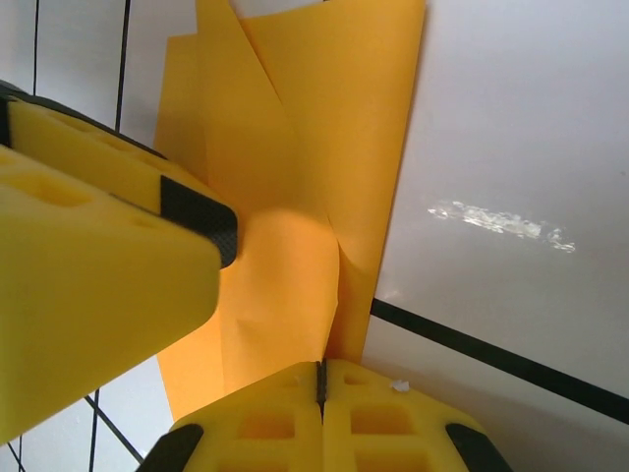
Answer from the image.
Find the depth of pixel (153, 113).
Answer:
Depth: 0.140 meters.
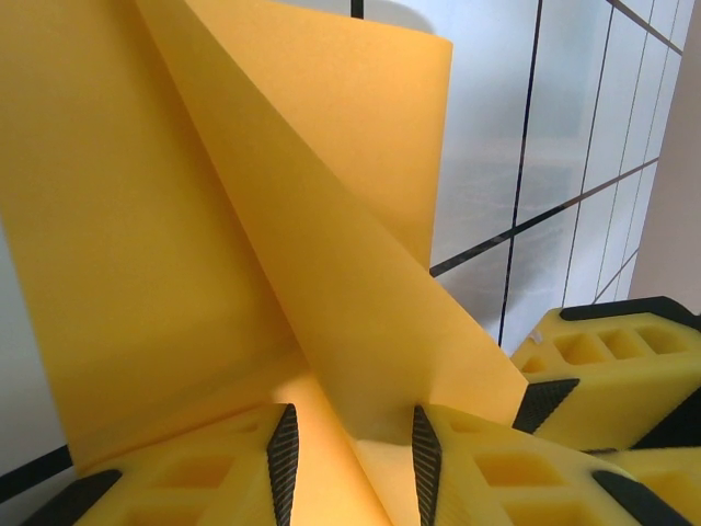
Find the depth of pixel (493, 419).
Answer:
Depth: 0.110 meters.
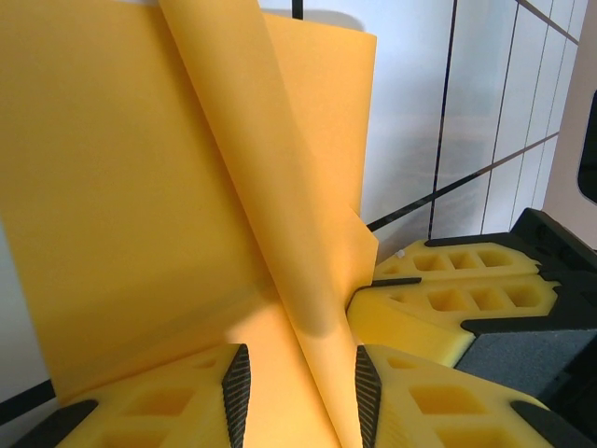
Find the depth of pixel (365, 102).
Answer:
Depth: 0.113 meters.
